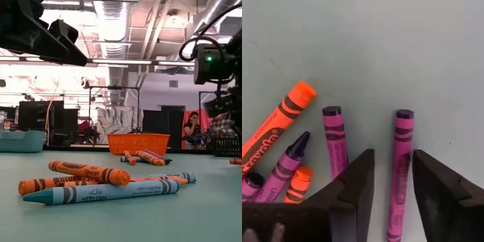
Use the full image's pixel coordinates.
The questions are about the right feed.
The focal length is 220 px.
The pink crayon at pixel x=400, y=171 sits 0.8 cm from the gripper's fingertips.
